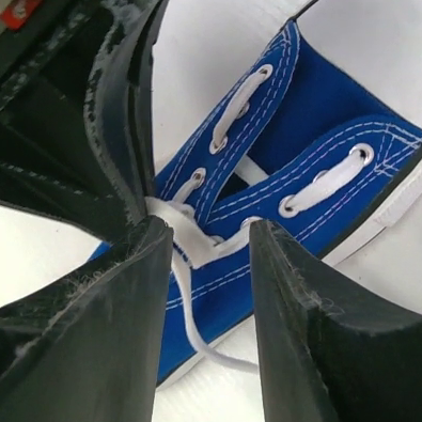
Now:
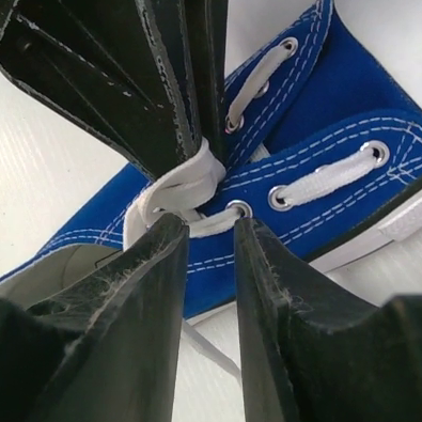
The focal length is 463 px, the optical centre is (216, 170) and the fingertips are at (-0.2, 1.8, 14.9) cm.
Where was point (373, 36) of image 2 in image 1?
[341, 55]
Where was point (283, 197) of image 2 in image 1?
[291, 205]
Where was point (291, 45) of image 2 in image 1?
[266, 70]
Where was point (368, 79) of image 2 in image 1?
[343, 92]
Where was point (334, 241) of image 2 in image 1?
[340, 236]
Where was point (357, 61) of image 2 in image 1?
[330, 77]
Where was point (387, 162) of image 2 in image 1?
[372, 161]
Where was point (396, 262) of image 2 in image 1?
[392, 246]
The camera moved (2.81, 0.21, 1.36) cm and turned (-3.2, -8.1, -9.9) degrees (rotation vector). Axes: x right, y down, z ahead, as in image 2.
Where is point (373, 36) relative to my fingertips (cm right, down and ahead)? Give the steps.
Same point in image 1: (341, 55)
Lens distortion: small
With the camera's turn undone = (341, 55) rotated by (3.2, 8.1, 9.9) degrees = (439, 51)
Disparity in x = 439 - 373 = 66 px
Pixels from centre = 439 - 216 = 223 px
Depth = (focal length × move right - pixels from centre × move ahead) / disparity = (463 × 2.81 - 223 × 1.36) / 66 = (1301.03 - 303.28) / 66 = 997.75 / 66 = 15.1 cm
Right of the camera = (x - centre x) × depth / focal length = (373 - 216) × 15.1 / 463 = 5.1 cm
Down from the camera = (y - centre y) × depth / focal length = (36 - 170) × 15.1 / 463 = -4.4 cm
From the fingertips = (right, down, depth) - fingertips = (5.1, -4.4, 15.1) - (-0.2, 1.8, 14.9) = (5.3, -6.2, 0.2) cm
If I closed now, would that point be between the fingertips? no
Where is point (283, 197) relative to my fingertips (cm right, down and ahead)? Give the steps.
Same point in image 1: (291, 205)
Lens distortion: small
With the camera's turn undone = (291, 205) rotated by (3.2, 8.1, 9.9) degrees = (354, 198)
Disparity in x = 354 - 283 = 71 px
Pixels from centre = 354 - 216 = 138 px
Depth = (focal length × move right - pixels from centre × move ahead) / disparity = (463 × 2.81 - 138 × 1.36) / 71 = (1301.03 - 187.68) / 71 = 1113.35 / 71 = 15.7 cm
Right of the camera = (x - centre x) × depth / focal length = (283 - 216) × 15.7 / 463 = 2.3 cm
Down from the camera = (y - centre y) × depth / focal length = (197 - 170) × 15.7 / 463 = 0.9 cm
From the fingertips = (right, down, depth) - fingertips = (2.3, 0.9, 15.7) - (-0.2, 1.8, 14.9) = (2.5, -0.9, 0.8) cm
If I closed now, would that point be between the fingertips? maybe
